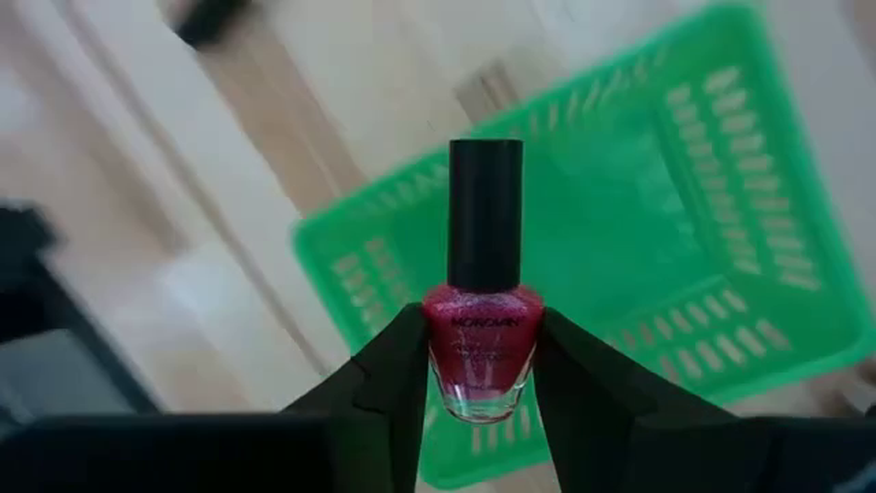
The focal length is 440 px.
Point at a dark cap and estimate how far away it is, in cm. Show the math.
Position in the image: (485, 159)
Edge pixels: (483, 292), (486, 140)
Apparent span = √((486 - 483)² + (292 - 140)²) = 152 px
Real span ≈ 2.9 cm
Depth = focal length × real span / apparent span = 440 × 2.9 / 152 = 8.4 cm
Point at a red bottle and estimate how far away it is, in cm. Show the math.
Position in the image: (482, 308)
Edge pixels: (462, 139), (498, 421)
Apparent span = √((498 - 462)² + (421 - 139)²) = 284 px
Real span ≈ 6.0 cm
Depth = focal length × real span / apparent span = 440 × 6.0 / 284 = 9.3 cm
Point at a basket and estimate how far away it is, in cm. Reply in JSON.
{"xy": [686, 255], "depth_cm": 18.5}
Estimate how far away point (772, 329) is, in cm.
15.1
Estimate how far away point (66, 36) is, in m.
0.206
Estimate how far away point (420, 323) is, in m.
0.093
